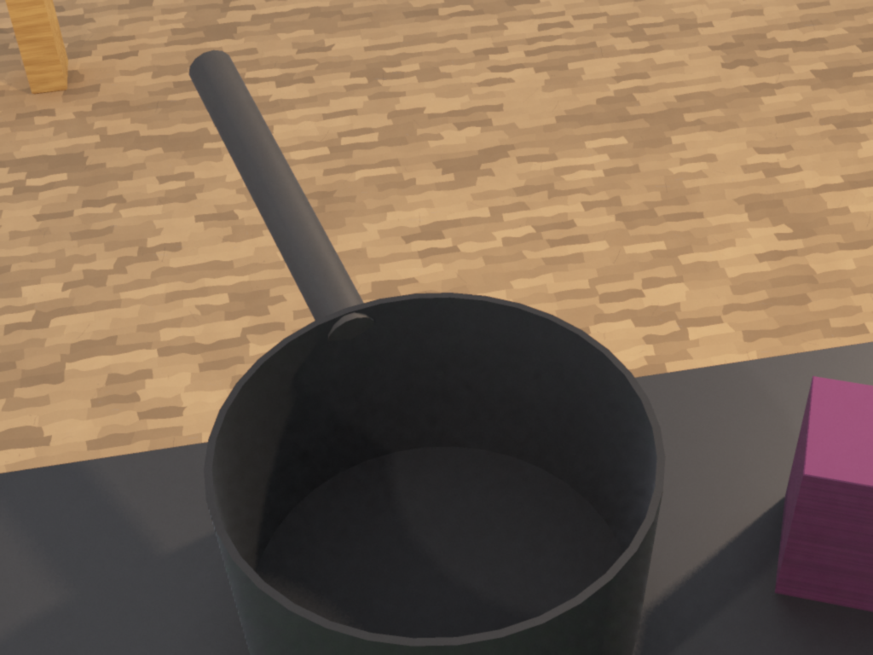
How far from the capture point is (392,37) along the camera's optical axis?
2.381 meters

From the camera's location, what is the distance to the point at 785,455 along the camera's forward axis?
62.1 cm

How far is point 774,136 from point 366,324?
1.698 meters

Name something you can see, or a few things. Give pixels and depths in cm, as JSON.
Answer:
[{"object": "pot", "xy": [422, 459], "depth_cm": 62.1}]

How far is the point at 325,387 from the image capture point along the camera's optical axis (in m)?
0.579

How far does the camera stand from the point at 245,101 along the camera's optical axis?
2.070ft

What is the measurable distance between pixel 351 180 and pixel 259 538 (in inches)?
60.98

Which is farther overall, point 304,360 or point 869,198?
point 869,198

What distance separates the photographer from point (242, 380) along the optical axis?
53.4 centimetres

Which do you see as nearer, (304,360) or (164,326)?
(304,360)

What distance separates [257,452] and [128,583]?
8.5 centimetres

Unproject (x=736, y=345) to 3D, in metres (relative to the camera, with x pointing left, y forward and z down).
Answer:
(-0.398, 1.813, 0.024)

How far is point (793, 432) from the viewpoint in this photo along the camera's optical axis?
0.631m

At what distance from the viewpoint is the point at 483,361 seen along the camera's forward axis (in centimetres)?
58.6

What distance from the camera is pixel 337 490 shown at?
2.000 feet

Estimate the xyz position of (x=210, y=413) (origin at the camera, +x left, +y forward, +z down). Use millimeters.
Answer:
(291, 1757, 110)

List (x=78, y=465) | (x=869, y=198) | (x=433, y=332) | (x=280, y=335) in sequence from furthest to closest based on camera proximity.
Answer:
1. (x=869, y=198)
2. (x=280, y=335)
3. (x=78, y=465)
4. (x=433, y=332)

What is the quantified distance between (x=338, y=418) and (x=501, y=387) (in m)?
0.072
